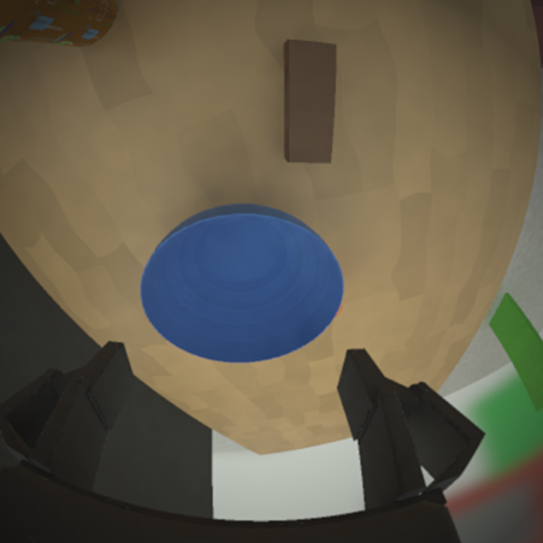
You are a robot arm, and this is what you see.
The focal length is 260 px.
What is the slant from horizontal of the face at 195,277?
~48°.
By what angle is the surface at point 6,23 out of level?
~90°.
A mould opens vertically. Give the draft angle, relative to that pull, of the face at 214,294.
~42°.
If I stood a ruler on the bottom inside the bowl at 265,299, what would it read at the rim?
~7.7 cm.
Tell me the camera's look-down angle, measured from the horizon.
~51°.
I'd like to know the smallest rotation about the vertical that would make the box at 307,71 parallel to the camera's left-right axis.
~90°.
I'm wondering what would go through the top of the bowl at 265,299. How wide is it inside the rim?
~15.9 cm.
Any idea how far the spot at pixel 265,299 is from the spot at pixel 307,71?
~22.1 cm.
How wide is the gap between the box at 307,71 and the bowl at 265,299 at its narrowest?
~4.1 cm.
